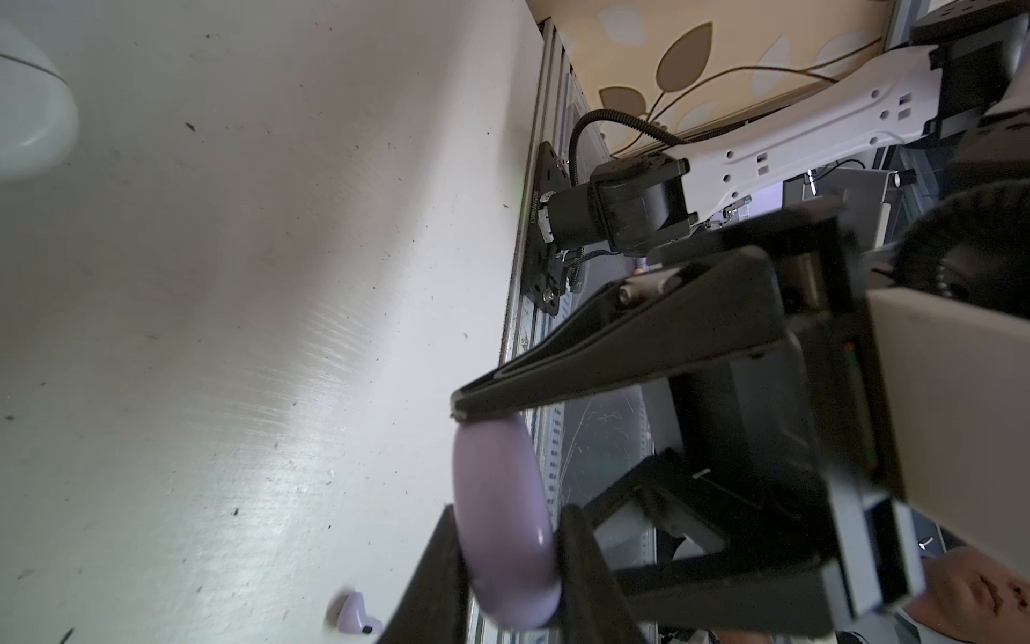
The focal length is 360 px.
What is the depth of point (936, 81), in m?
0.281
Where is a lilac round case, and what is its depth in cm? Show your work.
Position in the image: (502, 519)
Edge pixels: (457, 534), (549, 516)
Apparent size = sqrt((549 - 457)^2 + (534 - 516)^2) = 94 px
True size: about 2.0 cm
Depth = focal length * true size / apparent size = 360 * 2.0 / 94 = 7.7 cm
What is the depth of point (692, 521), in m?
0.111
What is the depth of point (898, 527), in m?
0.091
